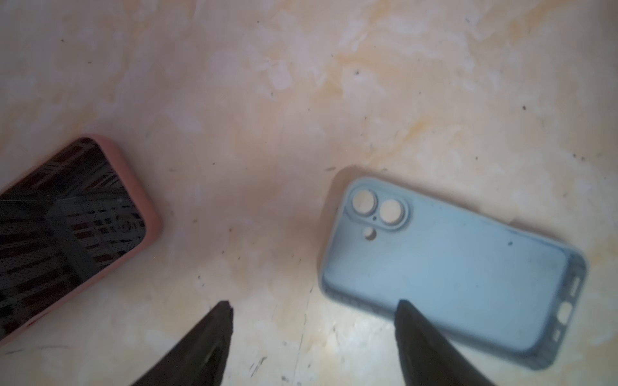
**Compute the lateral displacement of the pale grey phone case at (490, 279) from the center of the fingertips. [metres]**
right: 0.111

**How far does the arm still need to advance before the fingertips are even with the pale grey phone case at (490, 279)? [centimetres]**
3.6

